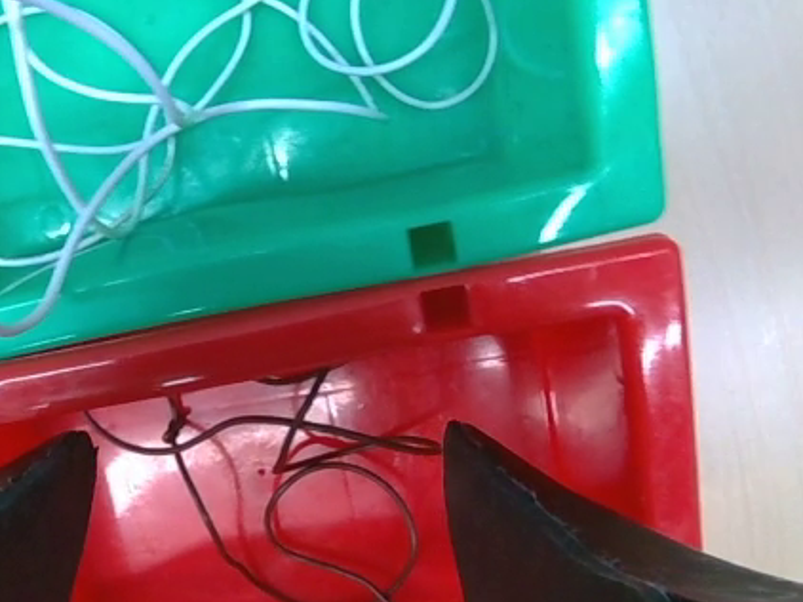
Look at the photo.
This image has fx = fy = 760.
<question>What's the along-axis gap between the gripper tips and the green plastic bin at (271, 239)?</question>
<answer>1.3 cm</answer>
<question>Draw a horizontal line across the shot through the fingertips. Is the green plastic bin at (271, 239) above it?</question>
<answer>yes</answer>
